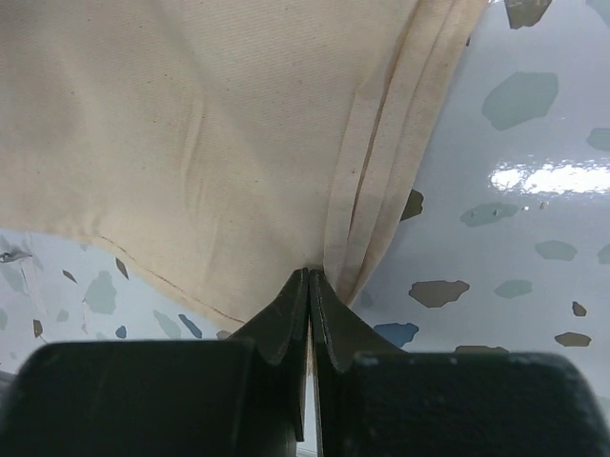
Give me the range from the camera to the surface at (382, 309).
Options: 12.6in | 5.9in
5.9in
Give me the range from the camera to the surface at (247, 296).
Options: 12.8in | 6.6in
6.6in
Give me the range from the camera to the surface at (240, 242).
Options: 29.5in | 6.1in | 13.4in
6.1in
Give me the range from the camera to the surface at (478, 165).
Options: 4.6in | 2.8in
4.6in
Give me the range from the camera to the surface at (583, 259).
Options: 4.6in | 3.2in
4.6in
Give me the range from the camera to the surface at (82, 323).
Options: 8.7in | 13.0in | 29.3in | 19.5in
8.7in
